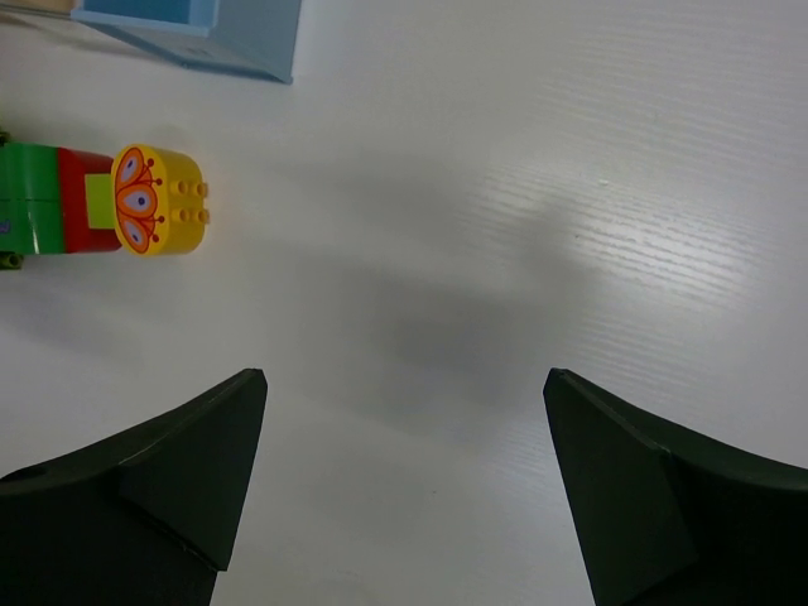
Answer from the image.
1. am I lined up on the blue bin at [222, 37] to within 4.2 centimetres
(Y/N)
N
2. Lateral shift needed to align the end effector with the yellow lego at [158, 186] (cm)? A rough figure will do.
Maybe 14 centimetres to the left.
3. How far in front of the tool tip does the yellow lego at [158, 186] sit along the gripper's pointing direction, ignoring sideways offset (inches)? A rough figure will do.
Around 6 inches forward.
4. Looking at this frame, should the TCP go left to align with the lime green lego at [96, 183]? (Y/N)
Y
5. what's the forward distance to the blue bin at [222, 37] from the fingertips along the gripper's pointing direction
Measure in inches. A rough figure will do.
About 6 inches along the axis.
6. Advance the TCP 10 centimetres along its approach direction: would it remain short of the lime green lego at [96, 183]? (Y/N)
Y
